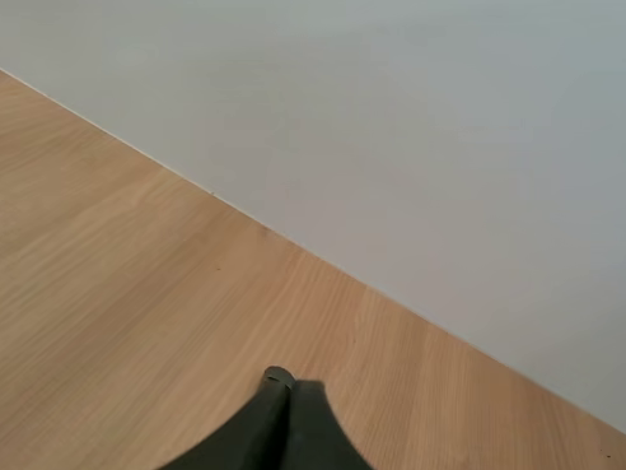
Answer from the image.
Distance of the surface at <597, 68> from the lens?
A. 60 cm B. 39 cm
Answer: B
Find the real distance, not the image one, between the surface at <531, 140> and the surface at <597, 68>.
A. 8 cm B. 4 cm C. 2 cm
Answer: A
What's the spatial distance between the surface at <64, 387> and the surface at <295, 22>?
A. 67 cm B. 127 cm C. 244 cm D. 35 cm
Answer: D
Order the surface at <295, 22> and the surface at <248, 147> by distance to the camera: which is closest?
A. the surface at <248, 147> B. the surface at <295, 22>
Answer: B
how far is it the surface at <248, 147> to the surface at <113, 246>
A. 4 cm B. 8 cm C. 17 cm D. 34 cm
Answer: C
